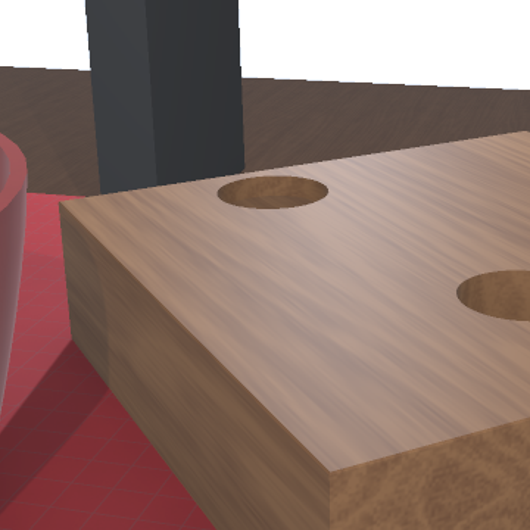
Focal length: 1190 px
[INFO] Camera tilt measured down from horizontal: 21°
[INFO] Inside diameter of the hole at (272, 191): 4 centimeters
